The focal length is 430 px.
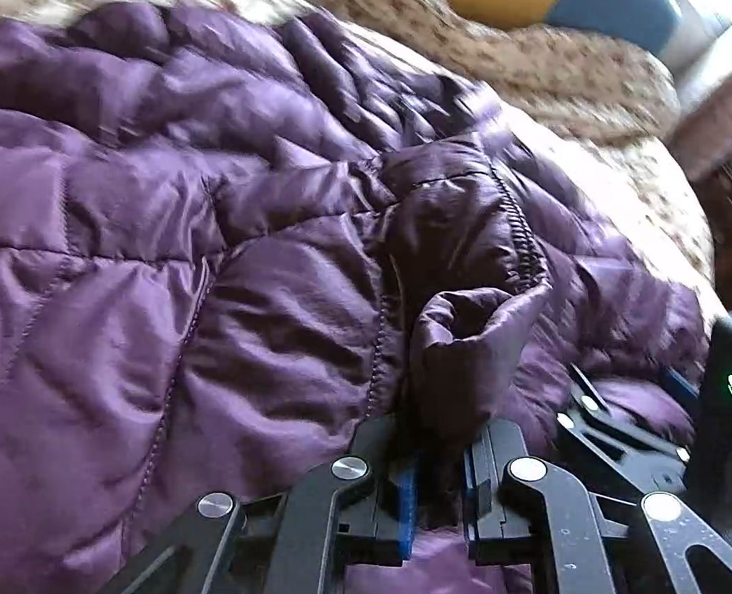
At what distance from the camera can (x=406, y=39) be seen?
0.709 metres

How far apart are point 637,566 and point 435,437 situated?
0.051 metres

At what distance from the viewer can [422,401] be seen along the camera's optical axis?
9.0 cm

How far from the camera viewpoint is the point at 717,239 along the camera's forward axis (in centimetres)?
126.2

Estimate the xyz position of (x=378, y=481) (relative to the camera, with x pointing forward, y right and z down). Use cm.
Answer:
(8.0, 0.1, 3.6)

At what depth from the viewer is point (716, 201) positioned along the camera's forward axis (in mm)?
1224

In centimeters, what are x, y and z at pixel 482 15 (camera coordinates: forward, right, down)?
(71.4, 21.3, -56.7)

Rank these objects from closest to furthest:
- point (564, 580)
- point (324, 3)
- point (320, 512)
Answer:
point (564, 580)
point (320, 512)
point (324, 3)

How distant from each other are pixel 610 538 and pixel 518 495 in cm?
2.0

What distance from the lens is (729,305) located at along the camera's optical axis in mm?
1270

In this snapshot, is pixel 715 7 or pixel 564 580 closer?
pixel 564 580

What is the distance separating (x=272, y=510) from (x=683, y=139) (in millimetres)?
1541

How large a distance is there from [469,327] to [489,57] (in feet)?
2.681

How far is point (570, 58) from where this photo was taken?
0.784 m

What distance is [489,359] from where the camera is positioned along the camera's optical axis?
0.084m

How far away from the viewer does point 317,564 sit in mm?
57

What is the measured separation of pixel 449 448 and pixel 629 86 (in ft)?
3.557

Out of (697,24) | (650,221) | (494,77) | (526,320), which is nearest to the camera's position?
(526,320)

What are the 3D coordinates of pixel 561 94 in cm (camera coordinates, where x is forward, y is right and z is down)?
(83.3, 43.0, -46.3)

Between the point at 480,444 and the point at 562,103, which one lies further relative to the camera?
the point at 562,103

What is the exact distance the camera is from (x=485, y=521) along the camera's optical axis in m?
0.069

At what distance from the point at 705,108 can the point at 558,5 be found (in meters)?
0.714

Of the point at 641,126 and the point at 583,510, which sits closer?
the point at 583,510
